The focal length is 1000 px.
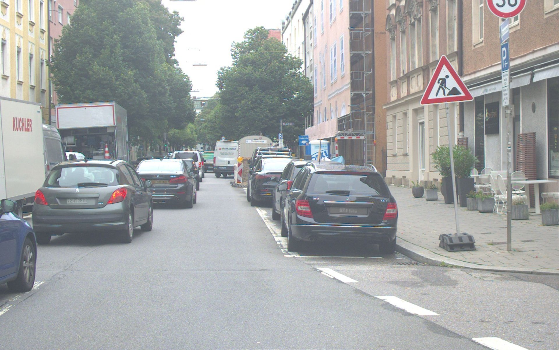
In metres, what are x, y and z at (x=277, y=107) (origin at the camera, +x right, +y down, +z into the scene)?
(-0.03, -4.81, 75.38)

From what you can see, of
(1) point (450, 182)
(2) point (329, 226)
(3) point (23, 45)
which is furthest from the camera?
(3) point (23, 45)

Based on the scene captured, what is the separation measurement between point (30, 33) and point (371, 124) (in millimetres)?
20223

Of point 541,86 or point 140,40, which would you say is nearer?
point 541,86

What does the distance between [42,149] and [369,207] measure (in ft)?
38.4

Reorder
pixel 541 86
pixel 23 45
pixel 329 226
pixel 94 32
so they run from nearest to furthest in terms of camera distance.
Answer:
pixel 329 226 < pixel 541 86 < pixel 23 45 < pixel 94 32

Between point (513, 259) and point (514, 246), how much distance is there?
1264 millimetres

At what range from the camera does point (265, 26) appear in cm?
7978

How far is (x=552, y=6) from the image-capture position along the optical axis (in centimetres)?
2437

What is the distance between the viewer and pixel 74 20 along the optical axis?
2897 inches

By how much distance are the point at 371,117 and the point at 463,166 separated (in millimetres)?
29725

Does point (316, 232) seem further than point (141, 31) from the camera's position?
No

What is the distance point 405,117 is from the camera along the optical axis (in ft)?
151

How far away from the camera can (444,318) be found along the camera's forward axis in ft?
30.9

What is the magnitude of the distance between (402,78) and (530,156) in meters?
20.6

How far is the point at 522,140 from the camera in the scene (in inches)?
1107

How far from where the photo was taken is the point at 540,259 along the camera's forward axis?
14199 mm

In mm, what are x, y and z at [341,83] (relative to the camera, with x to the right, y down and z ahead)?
(3705, -5060, 57863)

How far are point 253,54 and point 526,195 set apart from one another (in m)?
56.8

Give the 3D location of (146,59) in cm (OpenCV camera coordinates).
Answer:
(-806, -684, 6144)

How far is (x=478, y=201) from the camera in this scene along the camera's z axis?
24.7m

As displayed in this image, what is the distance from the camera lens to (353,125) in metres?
59.9

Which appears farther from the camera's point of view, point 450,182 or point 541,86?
point 450,182
